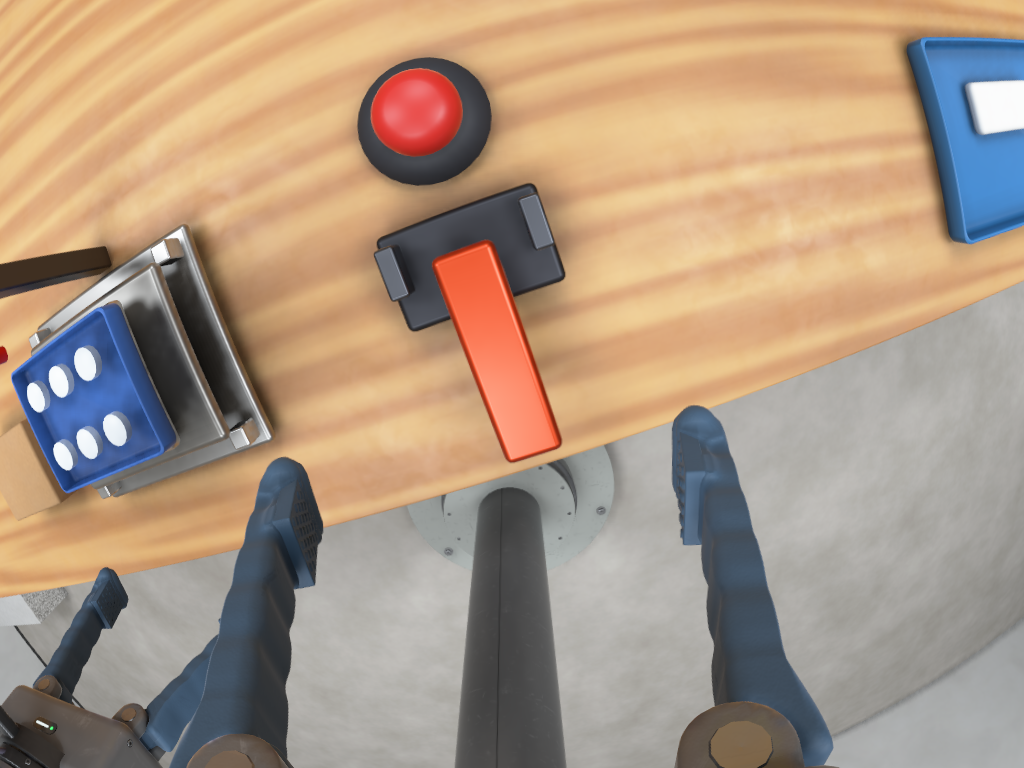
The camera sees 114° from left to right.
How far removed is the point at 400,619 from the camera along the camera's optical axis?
1481mm

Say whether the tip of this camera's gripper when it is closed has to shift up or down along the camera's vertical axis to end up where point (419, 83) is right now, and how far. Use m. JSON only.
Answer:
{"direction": "up", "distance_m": 0.244}

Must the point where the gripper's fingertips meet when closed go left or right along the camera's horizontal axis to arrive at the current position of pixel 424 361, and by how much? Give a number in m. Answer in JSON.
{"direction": "left", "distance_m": 0.068}

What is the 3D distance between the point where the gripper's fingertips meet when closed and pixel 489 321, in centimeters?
18.7

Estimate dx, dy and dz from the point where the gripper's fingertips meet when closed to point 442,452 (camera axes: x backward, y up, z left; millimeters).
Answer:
(-294, -32, 56)

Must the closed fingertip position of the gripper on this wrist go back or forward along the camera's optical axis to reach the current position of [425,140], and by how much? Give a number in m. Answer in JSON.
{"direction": "forward", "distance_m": 0.162}

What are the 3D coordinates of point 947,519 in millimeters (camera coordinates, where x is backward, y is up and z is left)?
(-1423, -516, -1657)

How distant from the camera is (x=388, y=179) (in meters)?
0.39

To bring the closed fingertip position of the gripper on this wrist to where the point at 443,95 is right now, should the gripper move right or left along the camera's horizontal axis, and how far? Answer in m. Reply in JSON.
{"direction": "left", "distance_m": 0.041}

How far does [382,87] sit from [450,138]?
65 millimetres

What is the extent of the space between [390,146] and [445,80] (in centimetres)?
6.3

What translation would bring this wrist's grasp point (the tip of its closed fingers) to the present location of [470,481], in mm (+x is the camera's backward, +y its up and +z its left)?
(-303, -60, 31)

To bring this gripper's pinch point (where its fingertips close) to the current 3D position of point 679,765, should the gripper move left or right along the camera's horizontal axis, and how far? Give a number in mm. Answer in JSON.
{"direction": "right", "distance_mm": 30}

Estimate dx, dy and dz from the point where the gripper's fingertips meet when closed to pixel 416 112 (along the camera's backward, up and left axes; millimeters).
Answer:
(-152, 223, 60)

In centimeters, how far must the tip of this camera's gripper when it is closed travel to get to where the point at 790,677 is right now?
12.2

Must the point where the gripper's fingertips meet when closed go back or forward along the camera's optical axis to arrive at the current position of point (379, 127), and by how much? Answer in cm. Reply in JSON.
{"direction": "forward", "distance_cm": 15.9}

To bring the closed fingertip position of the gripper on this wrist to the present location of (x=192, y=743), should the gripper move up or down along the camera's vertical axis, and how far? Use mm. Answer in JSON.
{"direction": "down", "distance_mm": 31}

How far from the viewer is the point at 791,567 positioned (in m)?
1.45

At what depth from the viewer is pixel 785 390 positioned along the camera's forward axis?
125.7 cm

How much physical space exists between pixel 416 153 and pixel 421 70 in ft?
0.21
